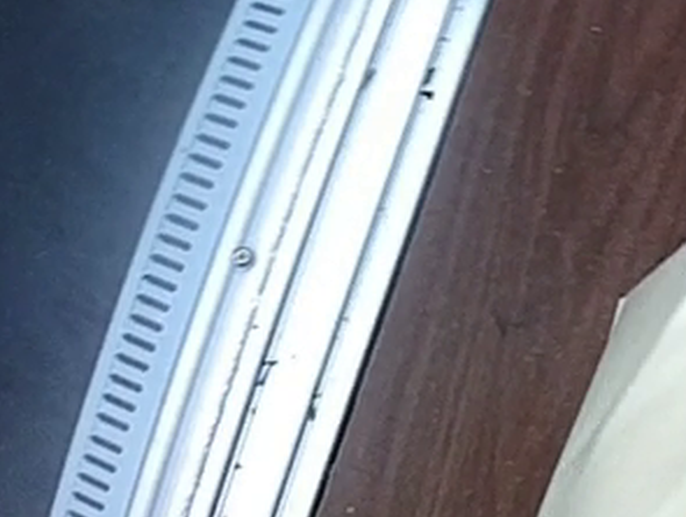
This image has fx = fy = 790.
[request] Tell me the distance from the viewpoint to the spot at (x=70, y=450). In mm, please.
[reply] about 394 mm
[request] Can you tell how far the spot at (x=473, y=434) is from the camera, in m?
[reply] about 0.38 m
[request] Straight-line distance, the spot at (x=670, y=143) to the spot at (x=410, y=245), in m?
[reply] about 0.15 m
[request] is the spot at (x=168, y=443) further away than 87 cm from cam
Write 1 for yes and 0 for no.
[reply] 0
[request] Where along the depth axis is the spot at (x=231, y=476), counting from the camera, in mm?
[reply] about 388 mm
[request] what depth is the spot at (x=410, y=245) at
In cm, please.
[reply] about 39 cm
